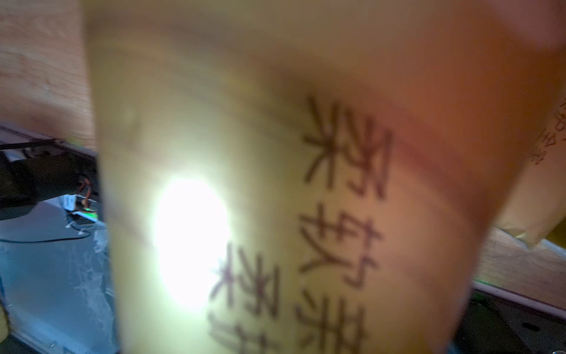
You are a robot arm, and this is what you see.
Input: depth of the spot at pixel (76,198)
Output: 35 cm.
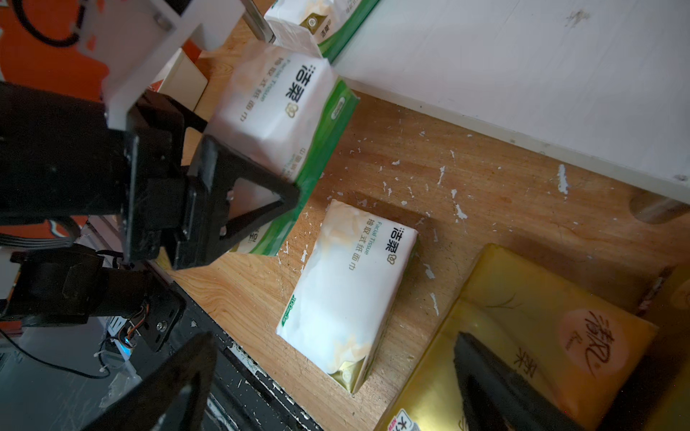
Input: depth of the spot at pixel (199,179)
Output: 13 cm.
